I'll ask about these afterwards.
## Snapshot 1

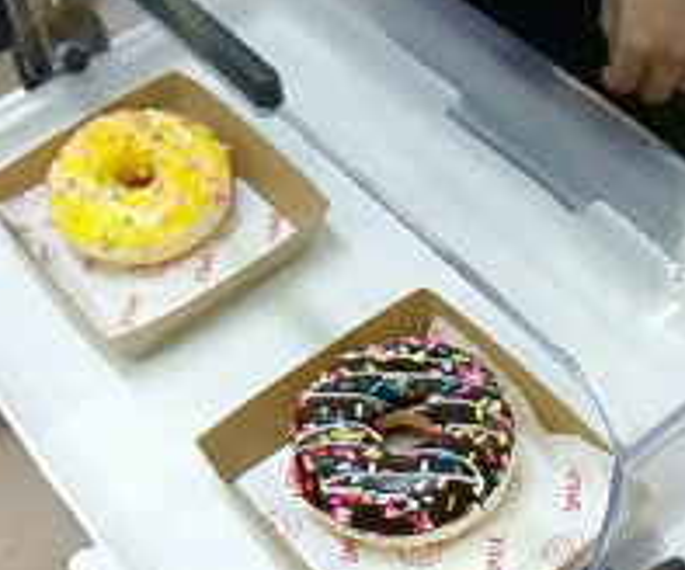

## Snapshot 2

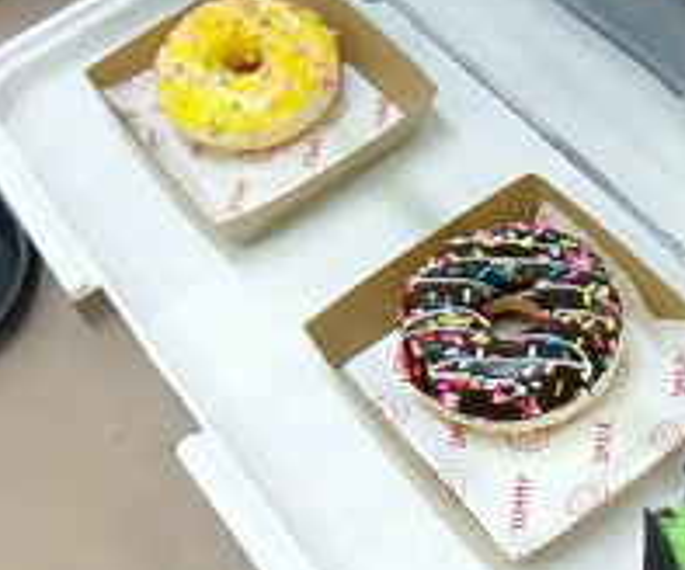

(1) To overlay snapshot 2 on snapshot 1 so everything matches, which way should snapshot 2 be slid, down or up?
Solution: Down
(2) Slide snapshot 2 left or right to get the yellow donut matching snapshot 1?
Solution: Left
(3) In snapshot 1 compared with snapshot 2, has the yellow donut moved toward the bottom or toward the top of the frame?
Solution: Toward the bottom
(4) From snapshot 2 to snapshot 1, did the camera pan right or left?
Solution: Right
